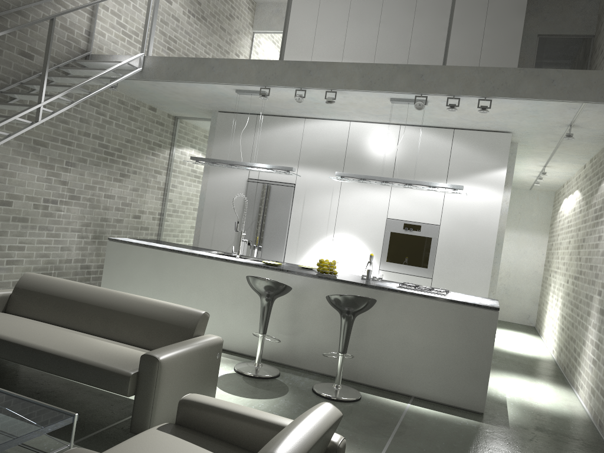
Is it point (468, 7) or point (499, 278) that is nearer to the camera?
point (468, 7)

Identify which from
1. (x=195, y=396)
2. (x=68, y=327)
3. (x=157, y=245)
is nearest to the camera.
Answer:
(x=195, y=396)

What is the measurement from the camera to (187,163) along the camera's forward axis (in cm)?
886

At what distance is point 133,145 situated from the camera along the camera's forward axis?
26.5 feet

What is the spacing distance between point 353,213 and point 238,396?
3511 millimetres

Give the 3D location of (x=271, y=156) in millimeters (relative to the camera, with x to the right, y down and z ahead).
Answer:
(-443, -1028, 7629)

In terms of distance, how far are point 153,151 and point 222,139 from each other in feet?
4.56

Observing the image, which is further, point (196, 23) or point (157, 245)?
point (196, 23)

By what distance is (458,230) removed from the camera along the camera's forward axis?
6696 millimetres

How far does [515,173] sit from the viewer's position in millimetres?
9716

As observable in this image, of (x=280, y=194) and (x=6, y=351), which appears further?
(x=280, y=194)

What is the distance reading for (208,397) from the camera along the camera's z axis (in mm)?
2595

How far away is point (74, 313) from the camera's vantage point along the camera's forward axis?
417cm

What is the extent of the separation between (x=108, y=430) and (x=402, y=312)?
2.81 metres

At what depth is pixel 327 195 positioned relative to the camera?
24.0 ft

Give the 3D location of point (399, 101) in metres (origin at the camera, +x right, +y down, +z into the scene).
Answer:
(1.08, -1.38, 5.77)

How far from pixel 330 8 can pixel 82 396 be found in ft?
26.9

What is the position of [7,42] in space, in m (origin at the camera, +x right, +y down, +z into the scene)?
(-3.30, -2.06, 5.86)

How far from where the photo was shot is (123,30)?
754cm

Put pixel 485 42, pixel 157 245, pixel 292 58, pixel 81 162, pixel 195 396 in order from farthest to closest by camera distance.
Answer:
pixel 292 58, pixel 485 42, pixel 81 162, pixel 157 245, pixel 195 396

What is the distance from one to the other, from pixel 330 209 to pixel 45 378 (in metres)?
4.26

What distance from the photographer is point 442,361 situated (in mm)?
4860

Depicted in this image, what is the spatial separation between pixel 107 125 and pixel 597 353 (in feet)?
22.2
